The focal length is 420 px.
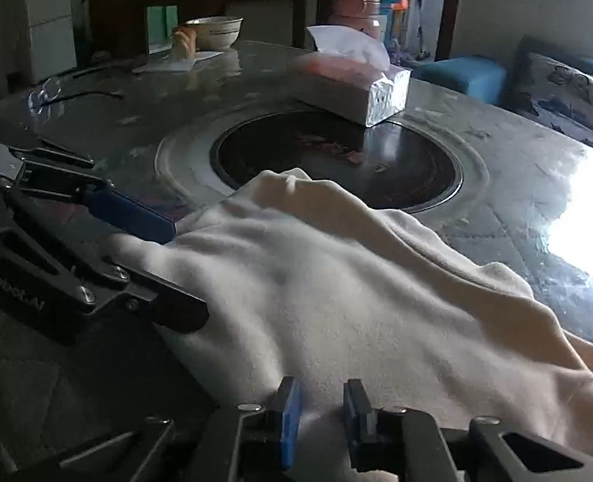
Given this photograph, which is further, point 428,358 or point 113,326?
point 113,326

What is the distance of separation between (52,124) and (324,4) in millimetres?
2265

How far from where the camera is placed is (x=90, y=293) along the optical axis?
0.126 metres

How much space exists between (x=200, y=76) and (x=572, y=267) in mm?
564

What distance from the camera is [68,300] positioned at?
0.118 metres

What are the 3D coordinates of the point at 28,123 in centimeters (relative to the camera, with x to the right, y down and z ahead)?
(-36.4, -16.9, 47.6)

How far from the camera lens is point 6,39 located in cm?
320.6

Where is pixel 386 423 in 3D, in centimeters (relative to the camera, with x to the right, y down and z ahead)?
(2.2, 4.4, 9.4)

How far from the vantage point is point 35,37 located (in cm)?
315.1

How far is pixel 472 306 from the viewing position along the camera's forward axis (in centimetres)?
20.0

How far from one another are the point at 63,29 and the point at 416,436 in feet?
15.168

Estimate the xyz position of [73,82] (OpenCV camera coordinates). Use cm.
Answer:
(-39.1, -28.7, 63.1)

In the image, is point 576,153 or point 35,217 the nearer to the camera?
point 35,217

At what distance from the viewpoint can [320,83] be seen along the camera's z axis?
18.51 inches

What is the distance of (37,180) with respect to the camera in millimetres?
187

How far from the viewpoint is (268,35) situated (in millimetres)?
2448

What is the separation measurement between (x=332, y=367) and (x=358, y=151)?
0.923 ft

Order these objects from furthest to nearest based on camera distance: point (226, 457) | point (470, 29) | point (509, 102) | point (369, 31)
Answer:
point (470, 29)
point (509, 102)
point (369, 31)
point (226, 457)

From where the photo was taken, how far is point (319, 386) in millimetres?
154

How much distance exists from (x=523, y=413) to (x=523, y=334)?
0.050 meters

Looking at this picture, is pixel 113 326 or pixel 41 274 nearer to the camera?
pixel 41 274

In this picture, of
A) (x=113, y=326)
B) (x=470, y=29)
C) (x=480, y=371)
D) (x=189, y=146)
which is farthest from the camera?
(x=470, y=29)

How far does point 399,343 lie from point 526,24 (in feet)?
6.662
